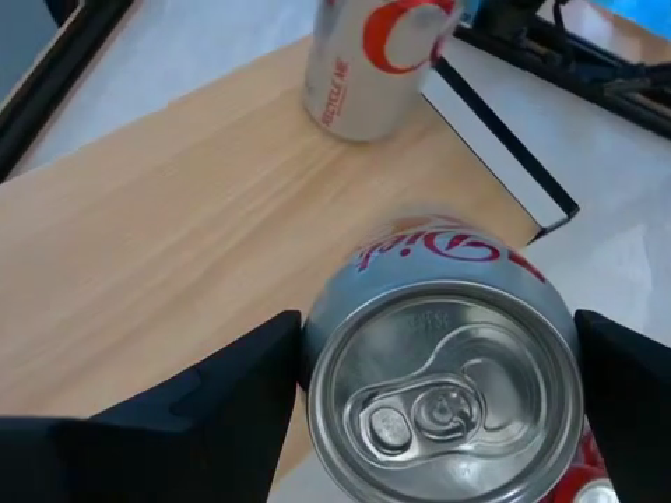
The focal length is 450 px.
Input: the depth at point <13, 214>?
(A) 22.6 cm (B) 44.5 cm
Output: (A)
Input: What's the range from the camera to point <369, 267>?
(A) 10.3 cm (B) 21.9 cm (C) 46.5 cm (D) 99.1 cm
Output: (A)
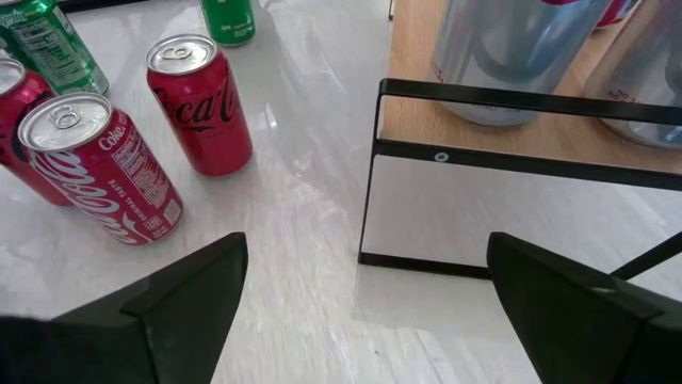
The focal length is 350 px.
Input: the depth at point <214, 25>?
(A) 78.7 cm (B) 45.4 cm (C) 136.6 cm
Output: (B)
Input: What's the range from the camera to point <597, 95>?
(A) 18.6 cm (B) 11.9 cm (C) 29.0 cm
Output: (A)
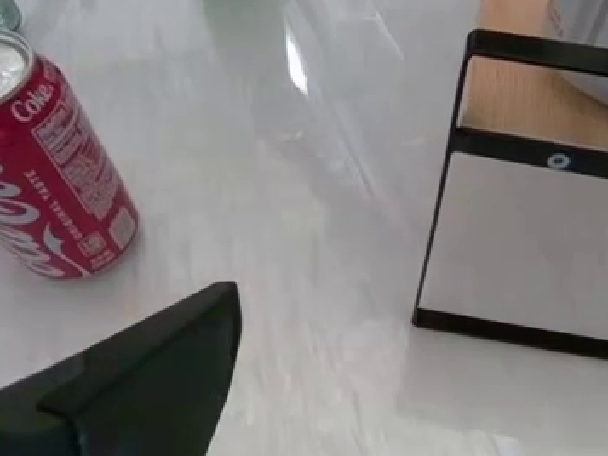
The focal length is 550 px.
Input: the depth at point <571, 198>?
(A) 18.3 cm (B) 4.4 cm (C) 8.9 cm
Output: (A)
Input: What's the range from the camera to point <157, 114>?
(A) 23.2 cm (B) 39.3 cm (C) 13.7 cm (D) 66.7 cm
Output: (B)
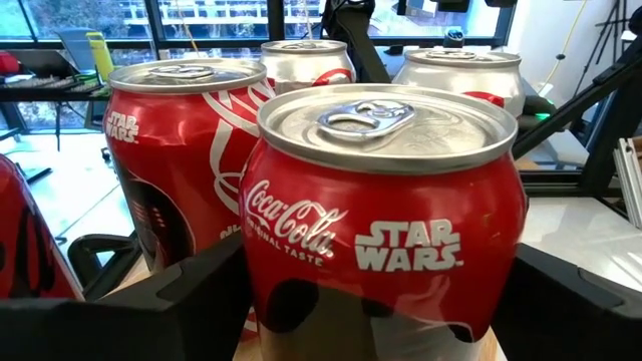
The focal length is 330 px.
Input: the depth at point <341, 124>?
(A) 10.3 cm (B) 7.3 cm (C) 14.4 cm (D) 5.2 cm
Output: (B)
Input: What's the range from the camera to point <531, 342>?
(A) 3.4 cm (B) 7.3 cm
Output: (B)
